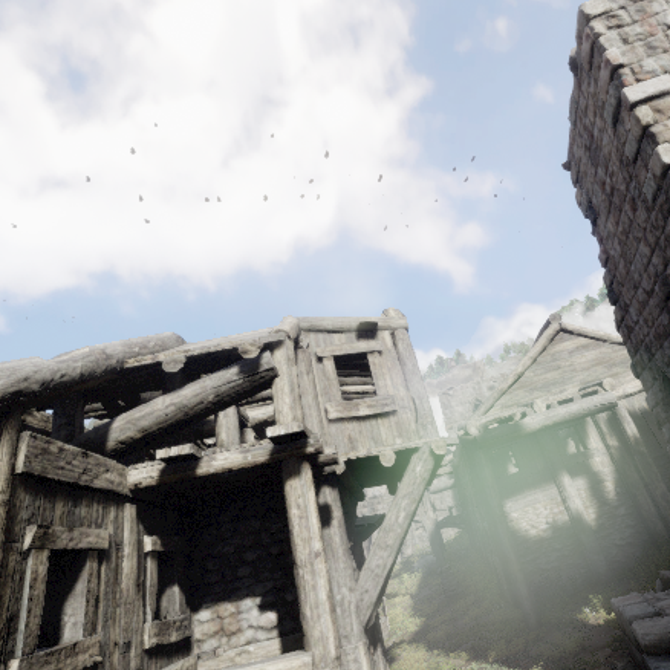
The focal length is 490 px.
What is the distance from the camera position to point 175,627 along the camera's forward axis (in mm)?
7536

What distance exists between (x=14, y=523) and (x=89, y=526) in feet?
4.18

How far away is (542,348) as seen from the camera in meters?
17.3

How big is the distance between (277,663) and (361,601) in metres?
2.58

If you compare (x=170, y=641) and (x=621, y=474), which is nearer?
(x=170, y=641)

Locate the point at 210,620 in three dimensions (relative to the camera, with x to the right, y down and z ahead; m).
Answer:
(-2.00, 4.70, 8.32)

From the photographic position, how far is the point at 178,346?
10053 millimetres

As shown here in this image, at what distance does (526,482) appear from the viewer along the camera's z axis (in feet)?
52.0

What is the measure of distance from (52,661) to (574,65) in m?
12.0

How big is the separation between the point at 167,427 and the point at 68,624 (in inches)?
101

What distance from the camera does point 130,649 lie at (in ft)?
21.5

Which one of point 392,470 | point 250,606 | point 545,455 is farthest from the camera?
point 545,455

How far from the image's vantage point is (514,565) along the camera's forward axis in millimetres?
13028

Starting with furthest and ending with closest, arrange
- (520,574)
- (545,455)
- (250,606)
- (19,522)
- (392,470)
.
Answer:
(545,455)
(520,574)
(392,470)
(250,606)
(19,522)

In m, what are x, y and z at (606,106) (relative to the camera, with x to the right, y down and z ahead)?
(4.77, -4.00, 8.10)

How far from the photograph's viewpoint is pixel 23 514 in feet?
17.1

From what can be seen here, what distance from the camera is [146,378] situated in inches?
404

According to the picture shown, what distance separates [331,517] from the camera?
8701mm

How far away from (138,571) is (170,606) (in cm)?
136

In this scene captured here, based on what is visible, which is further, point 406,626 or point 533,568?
point 406,626

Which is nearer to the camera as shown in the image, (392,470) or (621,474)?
(392,470)

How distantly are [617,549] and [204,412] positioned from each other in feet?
46.0

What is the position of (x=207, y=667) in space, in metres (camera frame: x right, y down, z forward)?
(-1.96, 5.26, 7.99)
